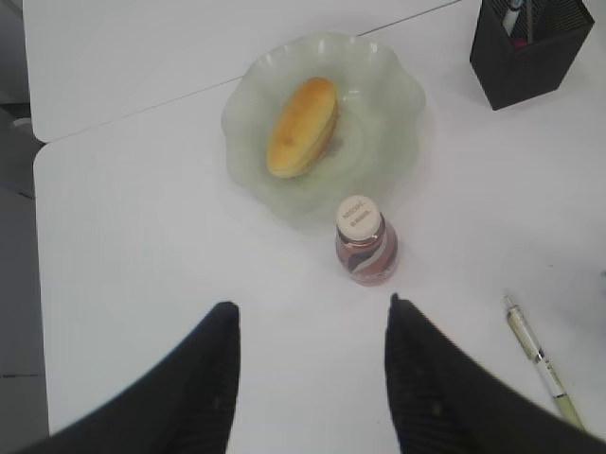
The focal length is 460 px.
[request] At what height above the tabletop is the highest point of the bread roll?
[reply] 6.6cm
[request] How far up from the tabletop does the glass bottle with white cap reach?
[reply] 16.6cm
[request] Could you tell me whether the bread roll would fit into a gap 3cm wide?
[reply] No
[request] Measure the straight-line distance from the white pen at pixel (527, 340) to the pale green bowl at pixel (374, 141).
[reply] 25.4cm
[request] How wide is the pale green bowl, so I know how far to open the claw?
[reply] 20.7cm
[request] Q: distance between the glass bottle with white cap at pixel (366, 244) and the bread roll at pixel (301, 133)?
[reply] 17.1cm
